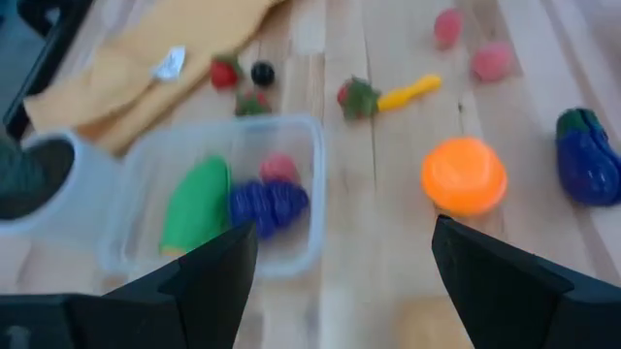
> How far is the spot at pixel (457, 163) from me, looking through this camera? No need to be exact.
~21 cm
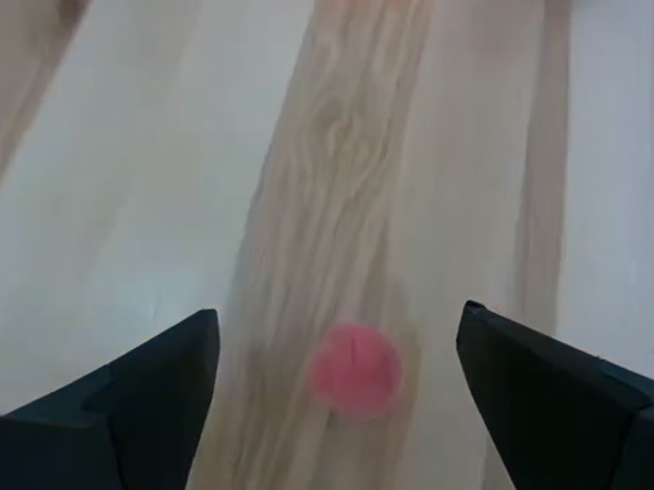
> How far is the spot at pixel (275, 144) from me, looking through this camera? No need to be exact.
~16 cm
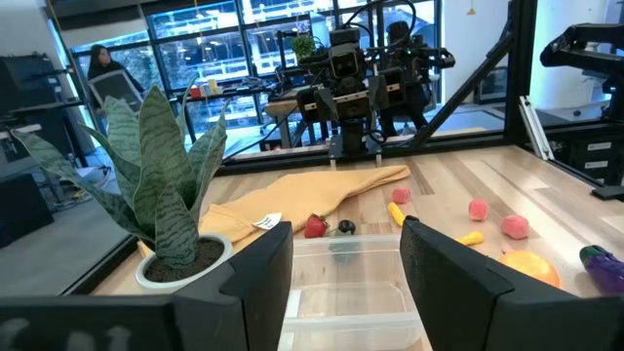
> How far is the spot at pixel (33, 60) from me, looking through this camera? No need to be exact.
~344 cm
